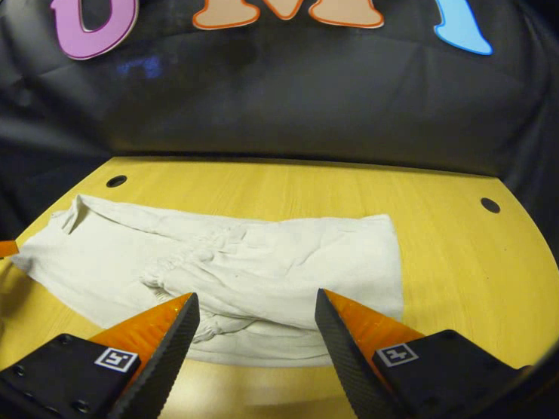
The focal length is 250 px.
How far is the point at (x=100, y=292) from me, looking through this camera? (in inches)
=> Its depth is about 10 inches.
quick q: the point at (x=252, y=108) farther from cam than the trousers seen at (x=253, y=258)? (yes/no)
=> Yes
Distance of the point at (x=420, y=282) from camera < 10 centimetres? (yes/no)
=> No
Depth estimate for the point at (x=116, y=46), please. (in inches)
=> The depth is 11 inches.
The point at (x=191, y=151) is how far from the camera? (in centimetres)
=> 55 centimetres from the camera.
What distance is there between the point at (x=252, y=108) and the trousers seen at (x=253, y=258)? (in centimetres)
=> They're about 32 centimetres apart.
